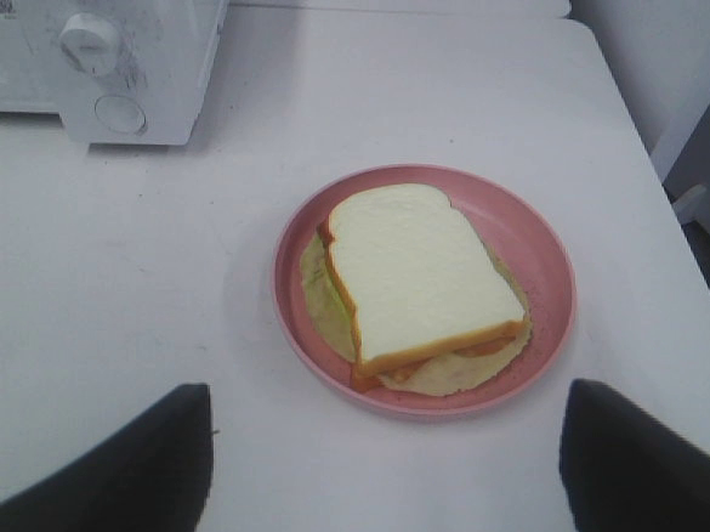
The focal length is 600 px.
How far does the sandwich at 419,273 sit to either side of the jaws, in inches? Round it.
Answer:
It comes to 1 in right.
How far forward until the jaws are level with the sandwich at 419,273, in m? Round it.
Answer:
0.26 m forward.
